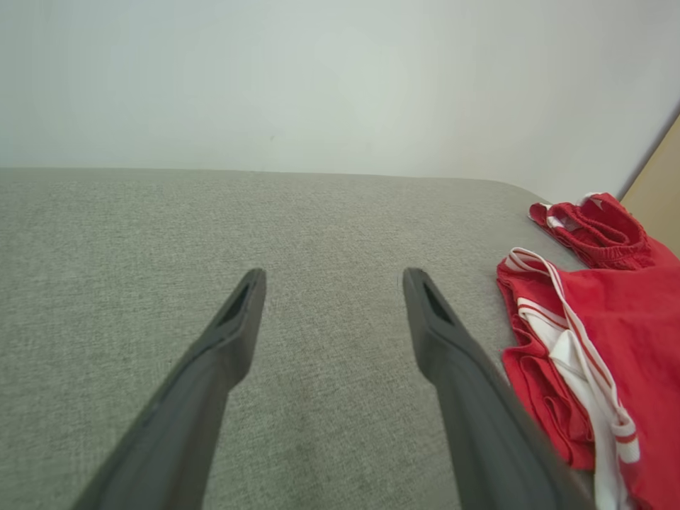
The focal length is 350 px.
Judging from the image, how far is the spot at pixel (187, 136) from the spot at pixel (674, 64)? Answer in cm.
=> 99.8 cm.
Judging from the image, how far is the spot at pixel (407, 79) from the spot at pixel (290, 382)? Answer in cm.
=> 52.8 cm.
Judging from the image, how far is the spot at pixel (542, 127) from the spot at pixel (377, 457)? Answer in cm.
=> 75.8 cm.
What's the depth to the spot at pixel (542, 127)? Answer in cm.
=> 70.1 cm.
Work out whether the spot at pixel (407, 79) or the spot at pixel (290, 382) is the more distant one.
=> The spot at pixel (407, 79).
